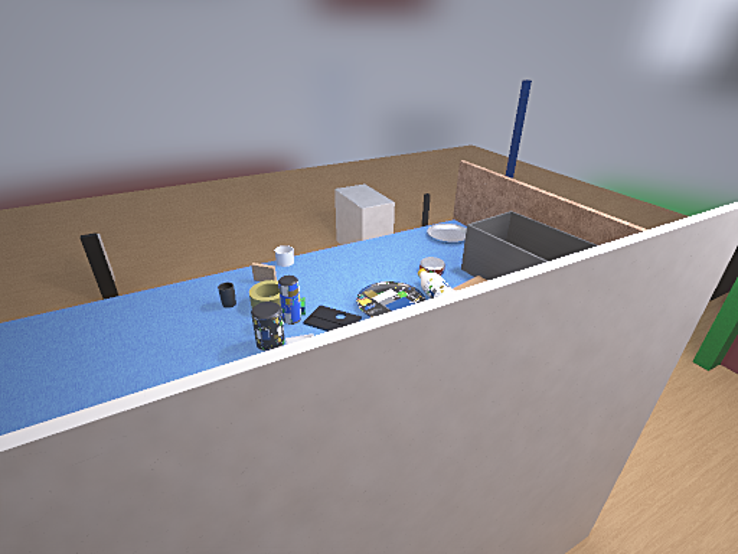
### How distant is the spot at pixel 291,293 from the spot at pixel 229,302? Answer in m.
0.23 metres

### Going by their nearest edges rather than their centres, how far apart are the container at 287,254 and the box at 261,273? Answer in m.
0.10 metres

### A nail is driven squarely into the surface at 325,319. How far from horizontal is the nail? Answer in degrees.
88°

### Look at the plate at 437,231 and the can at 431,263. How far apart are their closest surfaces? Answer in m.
0.16 metres

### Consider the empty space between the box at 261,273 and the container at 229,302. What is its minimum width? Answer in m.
0.12 metres

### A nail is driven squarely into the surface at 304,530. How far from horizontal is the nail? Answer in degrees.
0°

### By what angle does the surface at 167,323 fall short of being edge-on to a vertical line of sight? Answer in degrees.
90°

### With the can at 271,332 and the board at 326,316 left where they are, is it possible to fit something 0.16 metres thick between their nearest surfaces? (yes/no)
no

